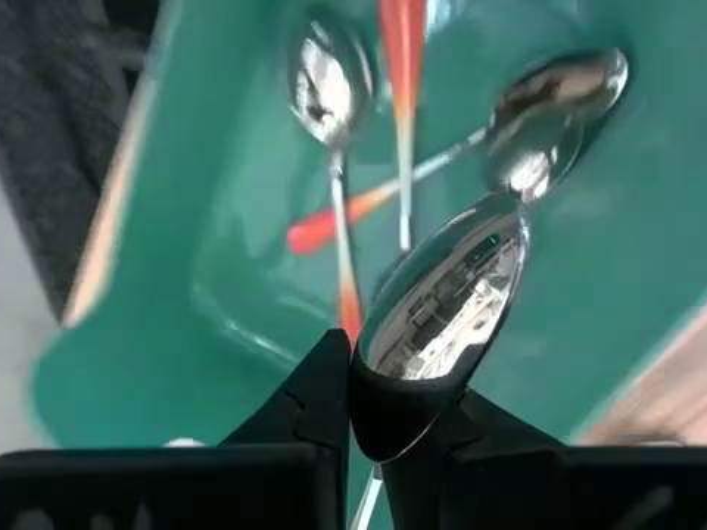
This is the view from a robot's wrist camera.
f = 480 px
Question: In this picture, how far from the camera is point (302, 262), in millimeters?
Answer: 275 millimeters.

Question: How far back from the lens is the shiny bowl located at (444, 308), in millimeters?
Answer: 74 millimeters.

Question: So how far away from us is point (494, 184) in this picture, in millimeters?
Answer: 234 millimeters.

Question: Answer this for the image: point (25, 436) closer to the camera than point (299, 377)?
Answer: No.

Question: Quick one: depth of point (99, 264), in millimeters?
Answer: 298 millimeters.

Question: Please report the distance between the lens and point (371, 142). (in millimeters)
Answer: 245 millimeters.

Question: Find the distance between point (488, 278) and the camera. (in millimeters)
Answer: 74 millimeters.

Question: How far from point (299, 377) is the shiny bowl located at (444, 308), in millimeters?
Answer: 26 millimeters.

